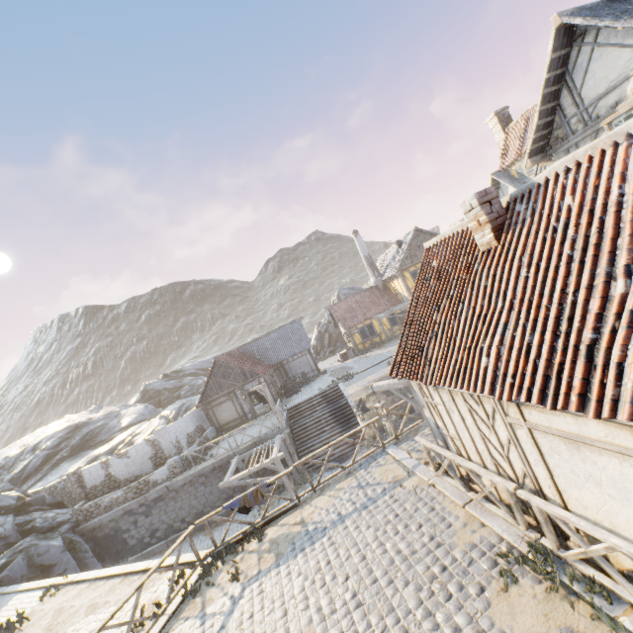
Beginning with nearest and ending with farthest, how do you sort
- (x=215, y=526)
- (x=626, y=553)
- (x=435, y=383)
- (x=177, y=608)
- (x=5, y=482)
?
(x=626, y=553)
(x=435, y=383)
(x=177, y=608)
(x=215, y=526)
(x=5, y=482)

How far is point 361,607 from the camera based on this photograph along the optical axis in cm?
613

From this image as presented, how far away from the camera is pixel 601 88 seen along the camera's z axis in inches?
355

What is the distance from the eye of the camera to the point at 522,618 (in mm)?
4789

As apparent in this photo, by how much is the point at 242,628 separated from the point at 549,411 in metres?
7.74

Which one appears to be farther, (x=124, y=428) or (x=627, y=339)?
(x=124, y=428)

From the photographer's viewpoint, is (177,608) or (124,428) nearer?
(177,608)

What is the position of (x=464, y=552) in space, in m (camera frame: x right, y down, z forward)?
(2.92, 4.66, 6.25)

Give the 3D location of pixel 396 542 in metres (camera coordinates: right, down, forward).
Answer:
(1.83, 5.18, 7.26)

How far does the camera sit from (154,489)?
19641 mm

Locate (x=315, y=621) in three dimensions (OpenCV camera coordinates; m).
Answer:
(-0.03, 6.07, 6.29)

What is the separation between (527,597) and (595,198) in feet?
20.8

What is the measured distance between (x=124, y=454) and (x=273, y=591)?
58.5ft

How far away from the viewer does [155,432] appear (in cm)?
2089

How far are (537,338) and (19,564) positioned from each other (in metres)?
25.3

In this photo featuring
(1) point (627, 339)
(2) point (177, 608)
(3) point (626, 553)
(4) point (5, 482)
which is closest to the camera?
(1) point (627, 339)

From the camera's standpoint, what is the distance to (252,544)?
9688 mm

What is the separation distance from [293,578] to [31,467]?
30.3m

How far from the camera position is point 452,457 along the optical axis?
732cm

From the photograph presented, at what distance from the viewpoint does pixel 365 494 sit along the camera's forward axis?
953 centimetres

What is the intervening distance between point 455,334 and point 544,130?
28.5 feet

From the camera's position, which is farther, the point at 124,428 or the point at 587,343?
the point at 124,428

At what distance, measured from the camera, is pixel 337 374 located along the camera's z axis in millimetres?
28016
